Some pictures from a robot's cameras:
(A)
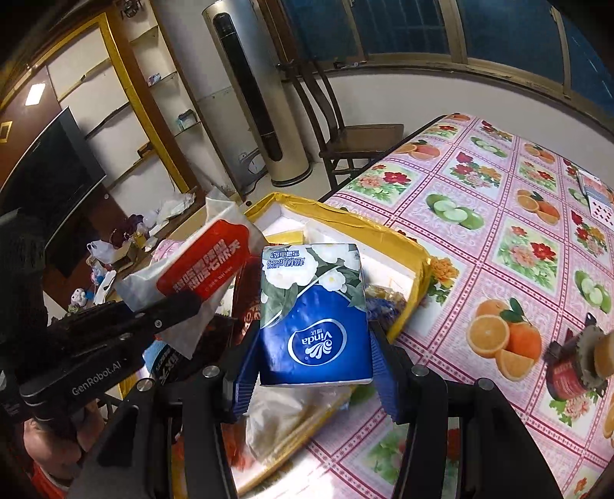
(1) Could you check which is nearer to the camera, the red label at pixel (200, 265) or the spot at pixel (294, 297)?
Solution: spot at pixel (294, 297)
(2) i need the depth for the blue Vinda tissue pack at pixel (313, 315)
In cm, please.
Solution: 11
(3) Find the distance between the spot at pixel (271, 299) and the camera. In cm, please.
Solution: 11
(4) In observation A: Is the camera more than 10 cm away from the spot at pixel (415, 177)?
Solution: yes
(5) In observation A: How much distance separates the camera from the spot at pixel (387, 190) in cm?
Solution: 32
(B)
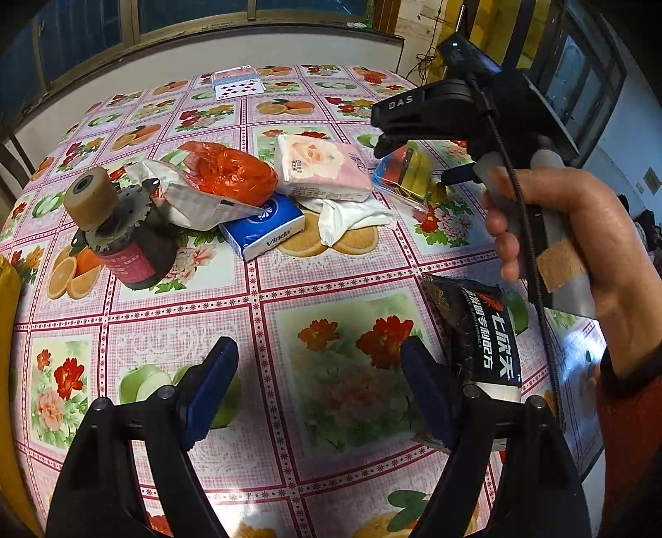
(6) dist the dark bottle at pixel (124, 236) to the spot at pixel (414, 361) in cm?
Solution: 17
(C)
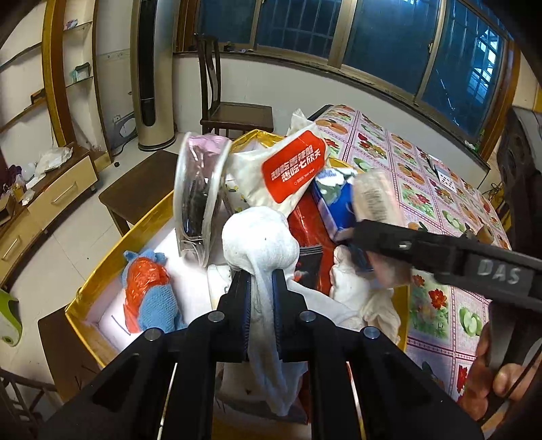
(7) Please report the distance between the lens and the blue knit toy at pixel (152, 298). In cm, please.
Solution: 12
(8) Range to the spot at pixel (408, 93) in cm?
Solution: 96
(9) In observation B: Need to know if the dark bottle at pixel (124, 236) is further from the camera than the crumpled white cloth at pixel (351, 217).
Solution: no
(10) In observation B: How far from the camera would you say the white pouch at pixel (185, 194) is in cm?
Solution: 12
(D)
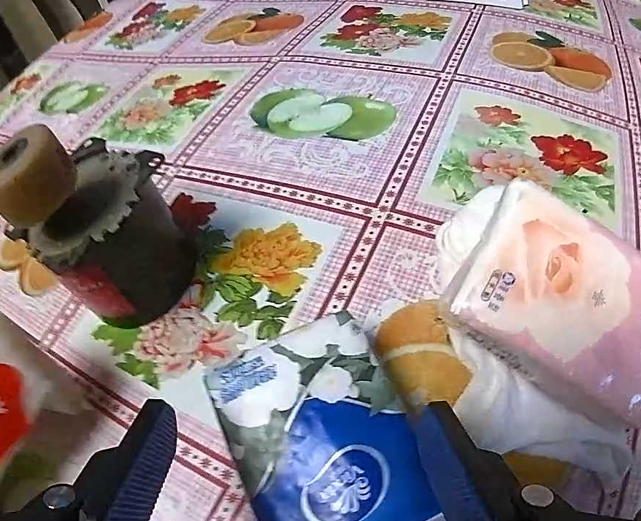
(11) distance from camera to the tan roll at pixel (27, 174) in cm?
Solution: 11
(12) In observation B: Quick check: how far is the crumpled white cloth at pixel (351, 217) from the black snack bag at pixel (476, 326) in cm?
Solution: 12
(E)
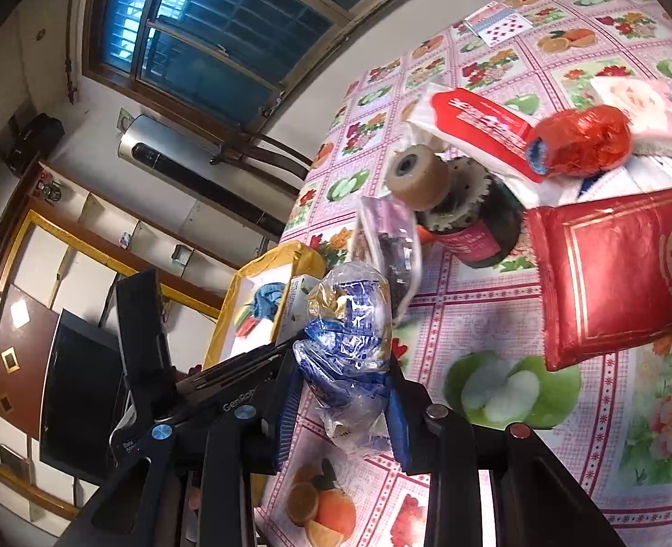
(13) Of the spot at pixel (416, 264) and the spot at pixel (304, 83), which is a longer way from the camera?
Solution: spot at pixel (304, 83)
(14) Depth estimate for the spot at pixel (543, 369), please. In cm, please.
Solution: 12
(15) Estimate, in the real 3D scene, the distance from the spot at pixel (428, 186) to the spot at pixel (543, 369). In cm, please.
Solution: 12
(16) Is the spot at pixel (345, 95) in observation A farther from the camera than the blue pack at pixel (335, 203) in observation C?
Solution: yes
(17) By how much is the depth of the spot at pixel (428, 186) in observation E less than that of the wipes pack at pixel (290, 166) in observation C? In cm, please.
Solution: 3
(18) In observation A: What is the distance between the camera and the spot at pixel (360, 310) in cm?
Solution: 11
